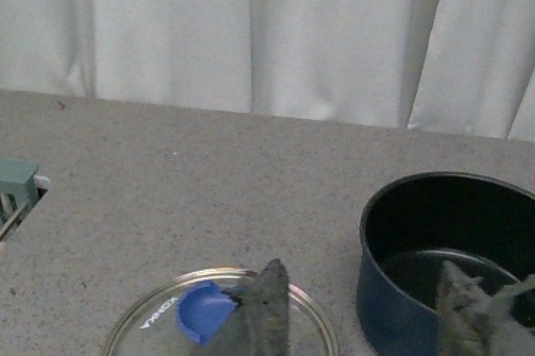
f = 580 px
**Question:** Where does the lid at 164,330 sit laterally compared with the fingertips? Use centimetres.
**Answer:** 11.4 cm to the left

**Question:** Give the along-axis distance from the fingertip plane to the lid at 164,330. Use centimetres.
**Answer:** 24.1 cm

